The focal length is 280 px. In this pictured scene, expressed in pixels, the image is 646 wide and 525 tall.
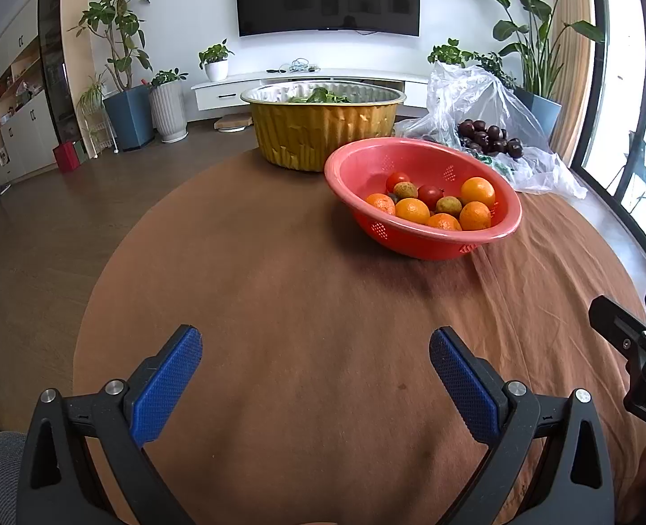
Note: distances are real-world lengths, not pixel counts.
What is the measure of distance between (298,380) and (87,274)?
1.193 metres

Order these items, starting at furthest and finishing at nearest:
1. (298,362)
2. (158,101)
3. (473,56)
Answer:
1. (158,101)
2. (473,56)
3. (298,362)

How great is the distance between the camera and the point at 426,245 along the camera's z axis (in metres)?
0.188

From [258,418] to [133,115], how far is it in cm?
235.3

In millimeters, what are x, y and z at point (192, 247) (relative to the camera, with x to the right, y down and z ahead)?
(-123, -14, 240)

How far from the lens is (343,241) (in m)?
0.243

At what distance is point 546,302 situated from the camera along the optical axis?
0.607ft

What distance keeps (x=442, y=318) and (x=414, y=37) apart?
210.6 centimetres

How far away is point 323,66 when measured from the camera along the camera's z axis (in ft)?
5.368

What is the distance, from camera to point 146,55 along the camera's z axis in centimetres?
132.8

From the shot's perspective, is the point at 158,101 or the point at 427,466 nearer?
the point at 427,466

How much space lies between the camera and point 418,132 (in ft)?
1.149

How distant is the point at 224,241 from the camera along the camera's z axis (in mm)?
246

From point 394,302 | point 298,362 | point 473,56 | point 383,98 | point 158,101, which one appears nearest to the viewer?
point 298,362

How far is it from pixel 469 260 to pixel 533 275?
0.072m

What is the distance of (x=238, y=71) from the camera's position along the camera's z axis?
1.651 meters

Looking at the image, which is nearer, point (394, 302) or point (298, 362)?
point (298, 362)

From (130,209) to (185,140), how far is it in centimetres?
93.5

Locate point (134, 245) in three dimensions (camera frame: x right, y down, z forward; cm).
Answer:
(-19.9, -1.7, 24.4)

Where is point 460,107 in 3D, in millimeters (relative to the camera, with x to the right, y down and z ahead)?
(211, -233, 334)

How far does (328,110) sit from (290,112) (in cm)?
4.3

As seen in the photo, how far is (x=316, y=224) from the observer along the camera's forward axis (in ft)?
0.858

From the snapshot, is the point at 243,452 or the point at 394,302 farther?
the point at 394,302
